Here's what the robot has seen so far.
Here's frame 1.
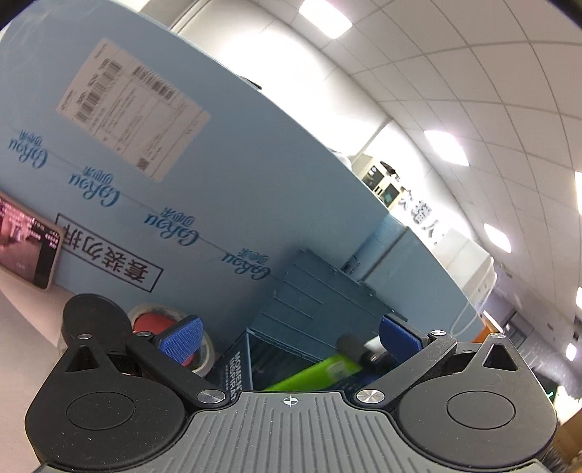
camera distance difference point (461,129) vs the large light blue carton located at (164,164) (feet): 7
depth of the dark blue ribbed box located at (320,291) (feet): 1
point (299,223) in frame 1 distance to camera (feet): 1
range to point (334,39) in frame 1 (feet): 8
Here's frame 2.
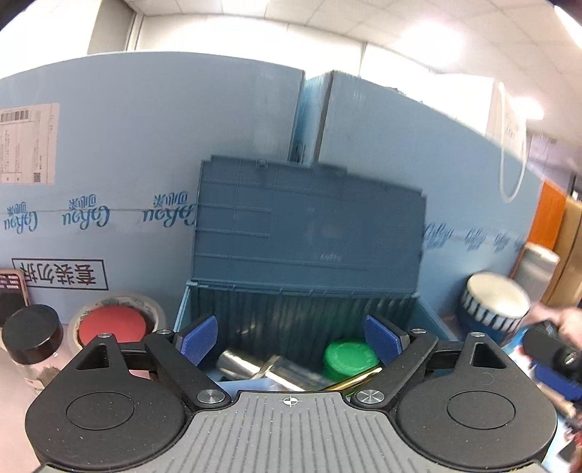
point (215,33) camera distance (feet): 9
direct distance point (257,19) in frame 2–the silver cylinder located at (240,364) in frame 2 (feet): 13
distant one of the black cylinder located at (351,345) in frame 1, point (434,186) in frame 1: point (434,186) in frame 1
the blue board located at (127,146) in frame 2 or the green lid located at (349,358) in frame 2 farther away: green lid
